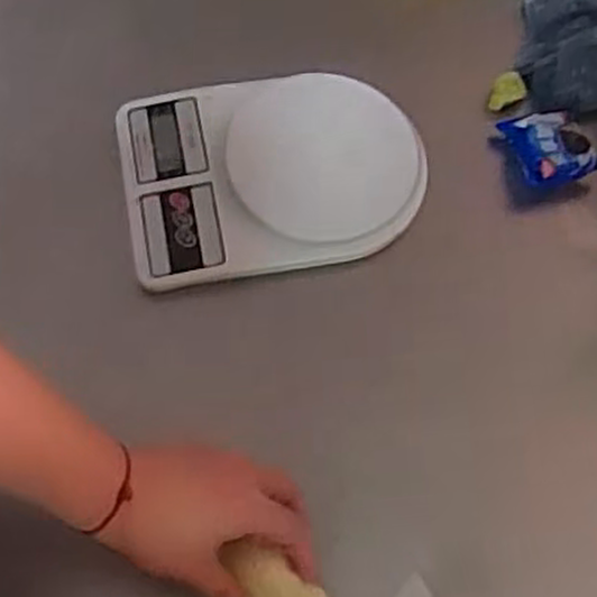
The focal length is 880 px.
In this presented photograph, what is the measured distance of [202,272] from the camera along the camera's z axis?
2.055ft

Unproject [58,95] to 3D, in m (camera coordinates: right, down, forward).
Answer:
(-0.232, -0.196, 0.831)

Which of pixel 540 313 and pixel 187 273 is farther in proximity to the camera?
pixel 540 313

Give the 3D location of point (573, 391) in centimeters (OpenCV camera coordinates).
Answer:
(20.7, 6.8, 68.4)

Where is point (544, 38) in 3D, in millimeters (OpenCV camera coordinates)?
(206, -219, 738)

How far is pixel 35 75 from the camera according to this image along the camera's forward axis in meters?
0.825

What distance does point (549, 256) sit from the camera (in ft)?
2.310

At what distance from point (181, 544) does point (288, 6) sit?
539mm

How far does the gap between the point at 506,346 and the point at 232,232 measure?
0.231 metres

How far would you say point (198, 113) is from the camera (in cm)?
67.8

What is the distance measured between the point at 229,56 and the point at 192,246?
28.1cm

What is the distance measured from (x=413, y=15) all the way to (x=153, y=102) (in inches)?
11.11

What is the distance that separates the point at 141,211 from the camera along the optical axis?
2.129 feet

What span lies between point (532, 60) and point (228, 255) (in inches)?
12.12

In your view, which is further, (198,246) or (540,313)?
(540,313)

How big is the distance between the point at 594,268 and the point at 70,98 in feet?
1.636

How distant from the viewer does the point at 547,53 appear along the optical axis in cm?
72.1

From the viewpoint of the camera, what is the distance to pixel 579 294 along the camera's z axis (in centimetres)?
69.8

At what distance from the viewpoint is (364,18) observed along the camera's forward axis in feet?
2.693

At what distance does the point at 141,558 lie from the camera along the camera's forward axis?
48.3 centimetres
